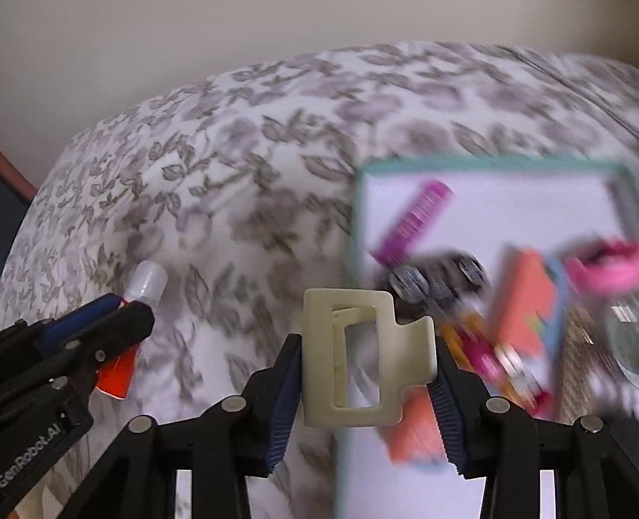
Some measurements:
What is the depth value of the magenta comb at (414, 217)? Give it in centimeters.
Approximately 22.9 cm.
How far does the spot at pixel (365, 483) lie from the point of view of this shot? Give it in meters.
Around 0.169 m.
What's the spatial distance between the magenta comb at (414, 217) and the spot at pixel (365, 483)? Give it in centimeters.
Somewhere around 18.7 cm.
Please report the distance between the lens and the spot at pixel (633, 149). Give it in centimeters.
About 19.7 cm from the camera.
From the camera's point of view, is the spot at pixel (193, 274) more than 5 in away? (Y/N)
Y.
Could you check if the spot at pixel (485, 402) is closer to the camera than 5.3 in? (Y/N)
Y.
